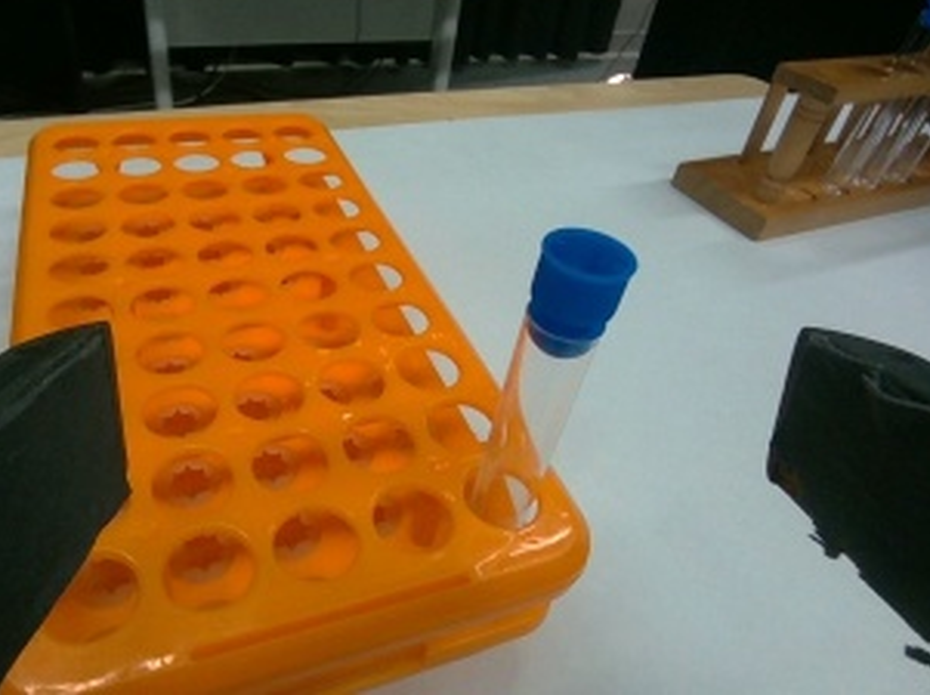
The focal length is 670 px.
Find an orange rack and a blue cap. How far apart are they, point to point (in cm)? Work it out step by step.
Orange rack: at (298, 569), depth ~ 14.2 cm
Blue cap: at (585, 261), depth ~ 11.9 cm
Offset in the image plane ~ 8.3 cm
Depth offset = 14.2 - 11.9 = 2.3 cm
Distance = sqrt(offset in the image plane**2 + depth offset**2) = sqrt(8.3**2 + 2.3**2) = 8.6 cm
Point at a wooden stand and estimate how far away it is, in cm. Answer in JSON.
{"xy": [758, 186], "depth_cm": 36.9}
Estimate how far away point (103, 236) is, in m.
0.225
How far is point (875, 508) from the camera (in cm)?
7.1
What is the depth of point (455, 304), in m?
0.296
